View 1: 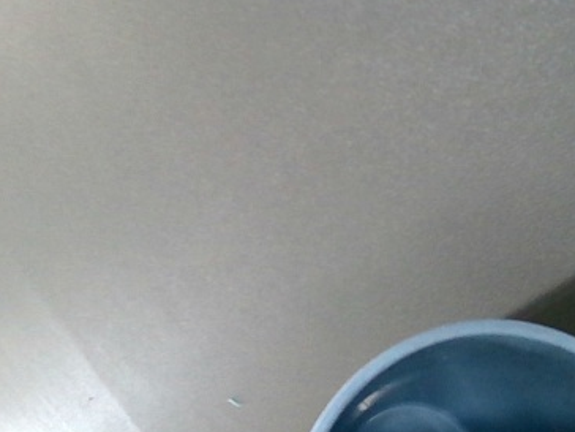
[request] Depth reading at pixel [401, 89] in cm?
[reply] Roughly 18 cm.
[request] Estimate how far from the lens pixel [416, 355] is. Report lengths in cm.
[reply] Roughly 15 cm.
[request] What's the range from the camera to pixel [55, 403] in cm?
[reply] Roughly 52 cm.
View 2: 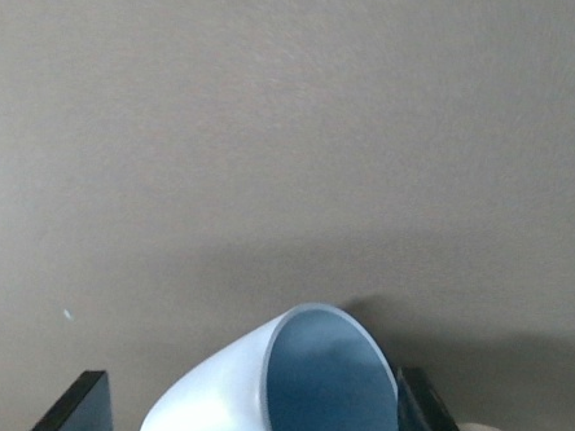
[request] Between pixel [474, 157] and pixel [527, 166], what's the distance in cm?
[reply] Roughly 2 cm.
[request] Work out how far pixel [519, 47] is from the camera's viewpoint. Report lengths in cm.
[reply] Roughly 17 cm.
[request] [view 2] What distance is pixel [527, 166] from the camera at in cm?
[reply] Roughly 18 cm.
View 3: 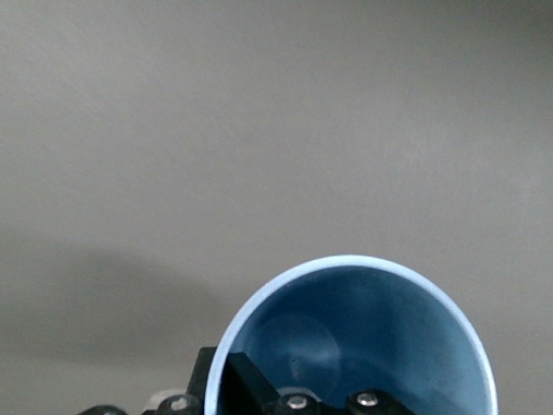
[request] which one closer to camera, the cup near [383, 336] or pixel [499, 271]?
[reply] The cup near [383, 336].
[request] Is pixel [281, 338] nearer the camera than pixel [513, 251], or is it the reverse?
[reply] Pixel [281, 338].
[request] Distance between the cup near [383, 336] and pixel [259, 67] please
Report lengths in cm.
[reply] Roughly 20 cm.
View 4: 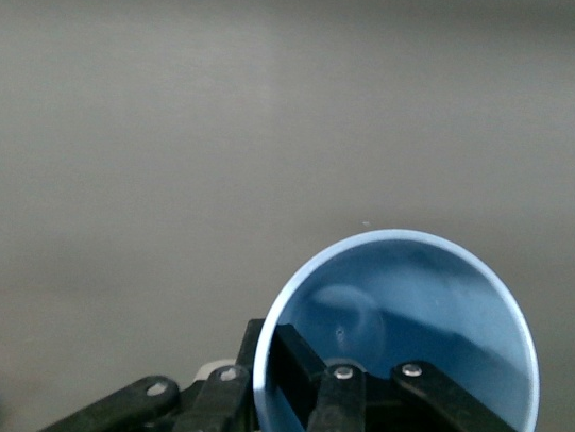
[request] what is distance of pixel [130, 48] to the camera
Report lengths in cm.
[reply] Roughly 55 cm.
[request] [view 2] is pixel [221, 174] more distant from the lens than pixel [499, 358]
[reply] Yes.
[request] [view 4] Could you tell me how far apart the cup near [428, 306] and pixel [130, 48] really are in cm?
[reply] Roughly 53 cm.
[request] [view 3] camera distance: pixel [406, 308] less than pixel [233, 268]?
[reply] Yes.
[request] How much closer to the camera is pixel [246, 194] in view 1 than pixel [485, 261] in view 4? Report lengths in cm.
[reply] 35 cm.
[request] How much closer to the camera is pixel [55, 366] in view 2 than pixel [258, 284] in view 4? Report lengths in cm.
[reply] 28 cm.
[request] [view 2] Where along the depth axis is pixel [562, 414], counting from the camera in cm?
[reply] Roughly 19 cm.
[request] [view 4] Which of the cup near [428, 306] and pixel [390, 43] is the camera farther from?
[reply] Pixel [390, 43].
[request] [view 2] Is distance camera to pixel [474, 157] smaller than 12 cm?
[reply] No.
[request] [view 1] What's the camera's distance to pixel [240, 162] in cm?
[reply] Roughly 24 cm.
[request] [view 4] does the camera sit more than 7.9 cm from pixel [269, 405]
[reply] Yes.
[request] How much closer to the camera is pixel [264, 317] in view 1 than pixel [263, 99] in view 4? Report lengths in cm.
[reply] 29 cm.
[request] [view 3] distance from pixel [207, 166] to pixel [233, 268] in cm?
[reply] Roughly 7 cm.
